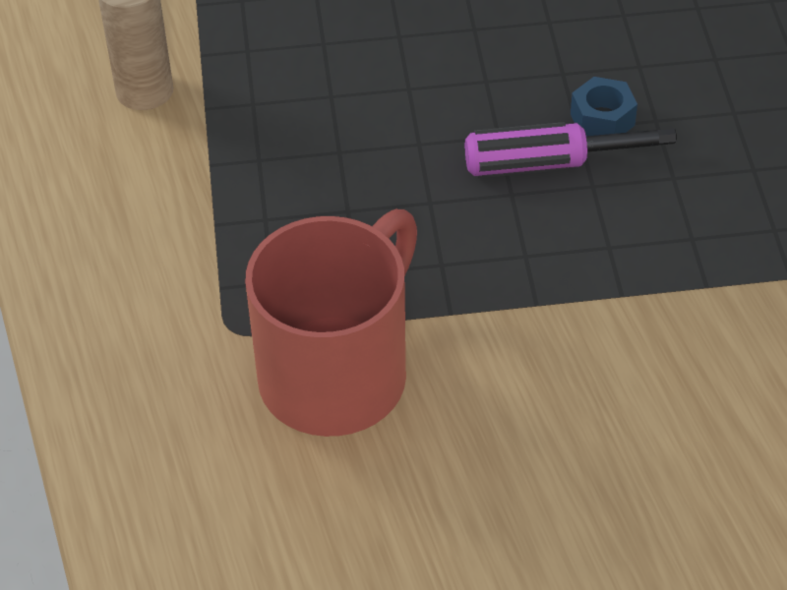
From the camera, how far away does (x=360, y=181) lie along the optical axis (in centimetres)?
100.3

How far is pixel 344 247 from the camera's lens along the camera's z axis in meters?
0.89

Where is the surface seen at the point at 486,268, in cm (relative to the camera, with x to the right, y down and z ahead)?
(4.9, -1.4, 96.1)

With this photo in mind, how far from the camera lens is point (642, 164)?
1008 mm

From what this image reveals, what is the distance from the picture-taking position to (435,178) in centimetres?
100.4

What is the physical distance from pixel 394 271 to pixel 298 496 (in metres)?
0.12

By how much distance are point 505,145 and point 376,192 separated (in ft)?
0.25

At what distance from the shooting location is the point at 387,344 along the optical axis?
86.0 centimetres

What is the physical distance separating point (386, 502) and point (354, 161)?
8.89 inches

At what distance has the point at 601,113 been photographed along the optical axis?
3.313 ft

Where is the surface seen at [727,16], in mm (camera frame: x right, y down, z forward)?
(199, -166, 1085)

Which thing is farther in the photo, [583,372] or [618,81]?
[618,81]

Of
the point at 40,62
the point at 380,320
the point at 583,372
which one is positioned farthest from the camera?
the point at 40,62

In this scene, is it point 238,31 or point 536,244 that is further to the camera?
point 238,31

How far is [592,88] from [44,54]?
1.056 ft

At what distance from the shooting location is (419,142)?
102.2 cm

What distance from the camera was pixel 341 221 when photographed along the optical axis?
87.9 centimetres
